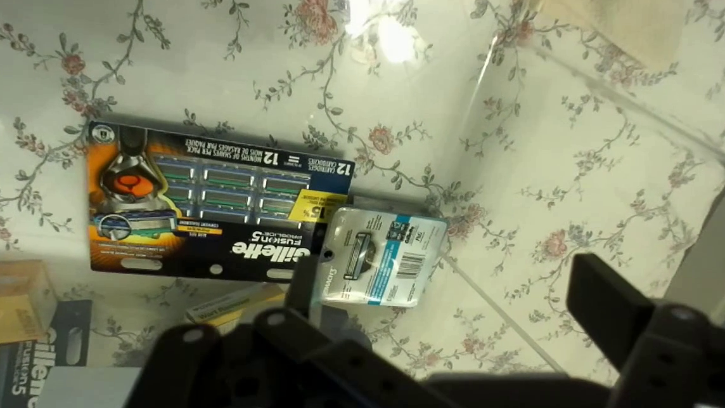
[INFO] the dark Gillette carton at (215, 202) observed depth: 36.3 cm
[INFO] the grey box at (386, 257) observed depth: 41.4 cm
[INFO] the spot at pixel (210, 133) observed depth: 36.5 cm
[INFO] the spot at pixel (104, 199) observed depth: 34.4 cm
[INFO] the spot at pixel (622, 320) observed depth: 12.8 cm
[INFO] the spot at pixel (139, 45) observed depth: 32.6 cm
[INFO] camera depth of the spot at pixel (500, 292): 50.9 cm
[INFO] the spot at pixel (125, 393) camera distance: 31.2 cm
